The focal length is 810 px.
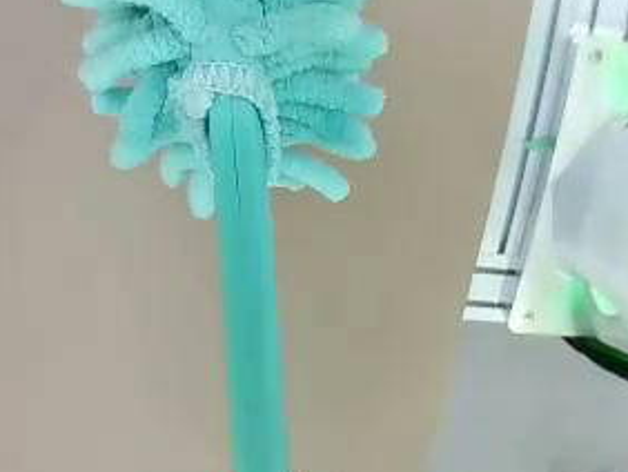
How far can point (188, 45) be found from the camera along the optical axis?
14.9cm

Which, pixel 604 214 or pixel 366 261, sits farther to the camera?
pixel 604 214

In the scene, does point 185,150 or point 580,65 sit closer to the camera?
point 185,150

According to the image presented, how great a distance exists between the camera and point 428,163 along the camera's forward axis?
422mm

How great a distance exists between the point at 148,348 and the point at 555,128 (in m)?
0.330

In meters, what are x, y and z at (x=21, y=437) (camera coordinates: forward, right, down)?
(0.464, -0.179, 0.123)

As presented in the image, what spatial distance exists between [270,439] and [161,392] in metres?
0.345

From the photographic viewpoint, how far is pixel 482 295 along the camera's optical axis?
24.54 inches

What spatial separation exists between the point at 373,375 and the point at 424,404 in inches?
1.66

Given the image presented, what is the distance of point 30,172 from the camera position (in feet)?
1.294

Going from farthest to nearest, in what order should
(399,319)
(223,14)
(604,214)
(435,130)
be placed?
(604,214), (399,319), (435,130), (223,14)

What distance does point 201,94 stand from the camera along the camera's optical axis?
14.6 centimetres

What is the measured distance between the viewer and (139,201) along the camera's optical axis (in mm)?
408

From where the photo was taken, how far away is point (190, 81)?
14.6 centimetres

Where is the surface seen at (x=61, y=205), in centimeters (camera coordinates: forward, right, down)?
(40.4, -13.0, -1.7)

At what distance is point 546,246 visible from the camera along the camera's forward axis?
0.607 metres

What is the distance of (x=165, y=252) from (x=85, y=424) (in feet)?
0.415

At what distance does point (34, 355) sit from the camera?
440 mm

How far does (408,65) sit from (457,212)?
0.087 metres

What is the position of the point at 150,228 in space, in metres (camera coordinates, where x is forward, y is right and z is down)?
(0.416, -0.085, -0.005)

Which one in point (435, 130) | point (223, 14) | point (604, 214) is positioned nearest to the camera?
point (223, 14)

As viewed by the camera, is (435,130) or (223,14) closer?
(223,14)

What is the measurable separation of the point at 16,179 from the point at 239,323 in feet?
0.977
